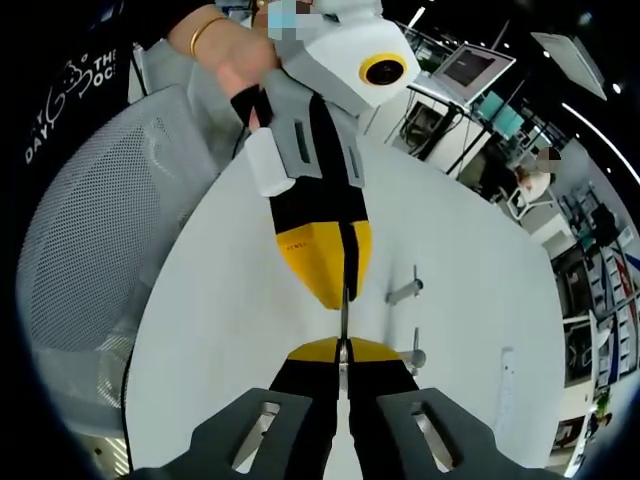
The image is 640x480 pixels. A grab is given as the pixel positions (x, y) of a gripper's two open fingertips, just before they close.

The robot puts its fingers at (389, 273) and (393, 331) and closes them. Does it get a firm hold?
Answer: No

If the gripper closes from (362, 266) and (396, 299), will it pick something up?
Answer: No

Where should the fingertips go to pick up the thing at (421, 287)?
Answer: [[388, 274], [420, 304]]

